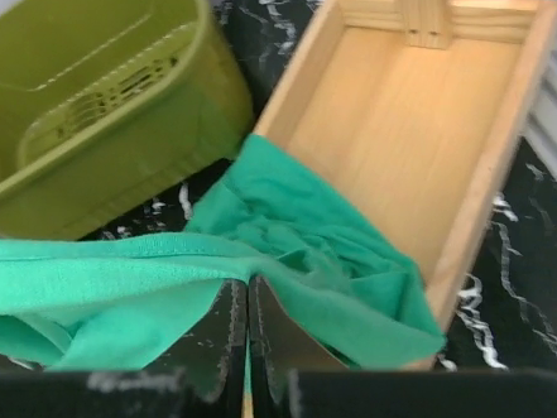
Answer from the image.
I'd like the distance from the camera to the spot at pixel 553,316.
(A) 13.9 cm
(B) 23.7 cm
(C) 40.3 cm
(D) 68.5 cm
(C)
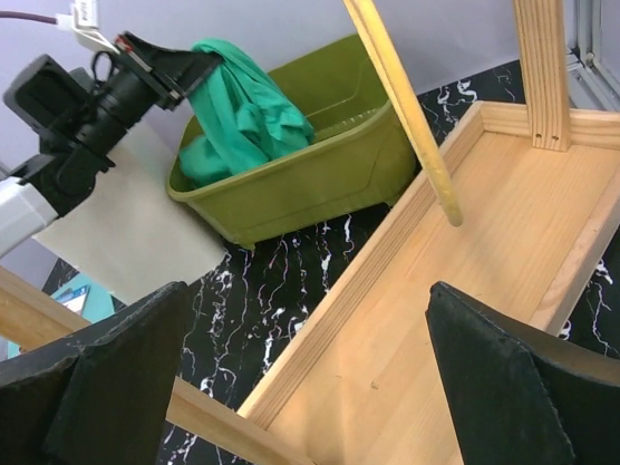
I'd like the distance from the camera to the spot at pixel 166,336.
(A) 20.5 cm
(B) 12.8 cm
(B)
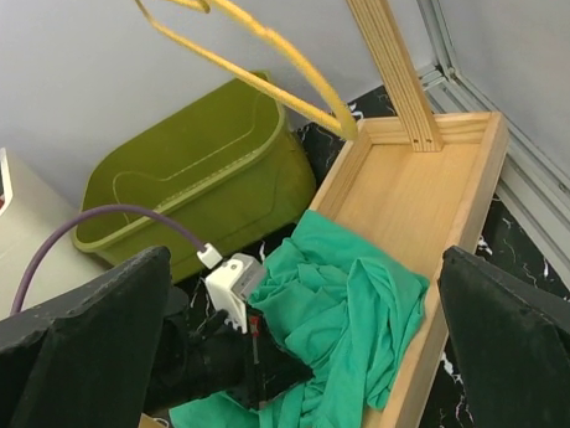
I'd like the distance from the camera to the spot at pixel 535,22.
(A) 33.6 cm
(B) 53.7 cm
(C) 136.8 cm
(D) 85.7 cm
(B)
